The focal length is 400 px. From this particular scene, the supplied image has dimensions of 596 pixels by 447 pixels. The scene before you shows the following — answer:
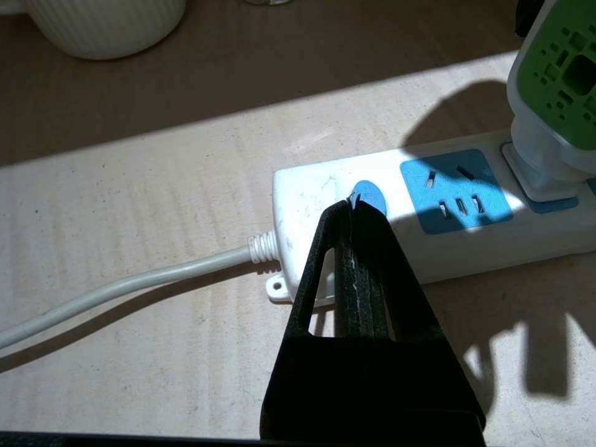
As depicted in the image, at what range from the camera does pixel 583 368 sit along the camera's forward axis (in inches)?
5.59

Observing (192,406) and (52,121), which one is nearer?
(192,406)

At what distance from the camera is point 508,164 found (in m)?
0.143

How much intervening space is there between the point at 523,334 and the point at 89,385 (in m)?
0.168

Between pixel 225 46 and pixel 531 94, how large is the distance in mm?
189

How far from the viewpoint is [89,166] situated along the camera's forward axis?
21.0cm

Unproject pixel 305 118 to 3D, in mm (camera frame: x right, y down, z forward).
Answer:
(4, -55, 212)

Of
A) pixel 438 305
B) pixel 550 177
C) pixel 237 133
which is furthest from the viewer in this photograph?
pixel 237 133

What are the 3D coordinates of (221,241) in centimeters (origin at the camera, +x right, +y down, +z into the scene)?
(-3.4, 0.8, 18.2)

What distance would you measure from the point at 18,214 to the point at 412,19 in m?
0.241

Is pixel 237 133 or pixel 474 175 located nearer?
pixel 474 175

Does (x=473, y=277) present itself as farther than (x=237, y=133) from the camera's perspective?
No

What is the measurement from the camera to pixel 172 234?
7.33 inches

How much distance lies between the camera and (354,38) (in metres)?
0.240

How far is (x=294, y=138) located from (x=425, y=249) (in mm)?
100

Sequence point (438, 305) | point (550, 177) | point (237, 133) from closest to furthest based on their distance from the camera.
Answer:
point (550, 177) < point (438, 305) < point (237, 133)

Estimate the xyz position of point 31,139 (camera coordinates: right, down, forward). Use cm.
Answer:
(-14.4, -4.5, 22.3)

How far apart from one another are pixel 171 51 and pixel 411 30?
0.478 ft

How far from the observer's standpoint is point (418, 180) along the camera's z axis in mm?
142

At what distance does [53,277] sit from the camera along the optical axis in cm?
18.2

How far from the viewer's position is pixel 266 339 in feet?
0.526

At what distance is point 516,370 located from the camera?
0.144 meters

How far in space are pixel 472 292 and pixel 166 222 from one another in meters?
0.137
